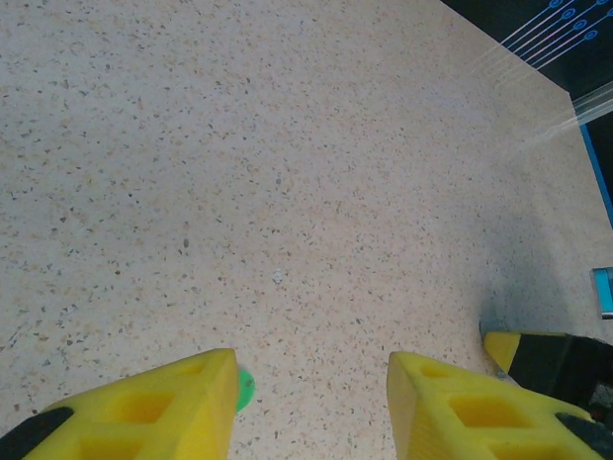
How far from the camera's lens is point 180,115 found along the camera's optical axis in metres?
0.254

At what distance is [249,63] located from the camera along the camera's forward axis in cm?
30.2

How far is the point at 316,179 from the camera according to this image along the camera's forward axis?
0.999 ft

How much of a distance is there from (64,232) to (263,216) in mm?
118

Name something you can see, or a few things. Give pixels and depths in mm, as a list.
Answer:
- tag (245,387): 220 mm

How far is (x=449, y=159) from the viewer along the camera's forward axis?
1.383ft

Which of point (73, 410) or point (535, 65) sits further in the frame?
point (535, 65)

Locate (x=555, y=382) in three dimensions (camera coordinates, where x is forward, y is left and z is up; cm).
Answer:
(29.3, -19.1, -11.7)

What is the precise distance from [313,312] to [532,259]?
1.077ft

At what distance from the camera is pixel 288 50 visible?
33.1 centimetres

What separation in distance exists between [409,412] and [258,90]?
0.892 feet

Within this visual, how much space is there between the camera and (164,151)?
24.0 cm

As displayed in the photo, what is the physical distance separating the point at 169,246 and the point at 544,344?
29.5 centimetres

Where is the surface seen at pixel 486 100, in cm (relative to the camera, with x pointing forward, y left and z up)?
(52.1, -24.6, 17.7)

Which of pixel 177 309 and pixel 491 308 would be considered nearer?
pixel 177 309

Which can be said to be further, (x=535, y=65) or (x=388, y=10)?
(x=535, y=65)

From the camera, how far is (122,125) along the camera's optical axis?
230 millimetres

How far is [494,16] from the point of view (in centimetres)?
56.4
